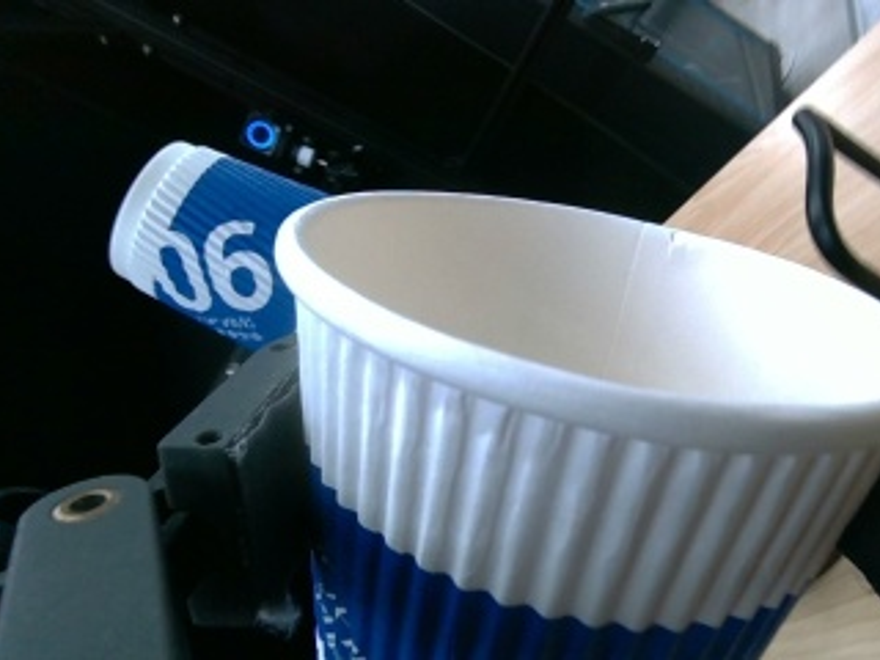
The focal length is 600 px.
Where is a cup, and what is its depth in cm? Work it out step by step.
Location: (204, 210)
Opposite edges: (188, 315), (246, 166)
Size in pixels = √((246 - 188)² + (315 - 166)²) = 160 px
Physical size ≈ 5.7 cm
Distance from the camera = focal length · physical size / size in pixels = 600 · 5.7 / 160 = 21.4 cm
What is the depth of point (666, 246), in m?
0.111
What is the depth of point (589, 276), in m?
0.117
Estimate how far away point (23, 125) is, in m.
1.170
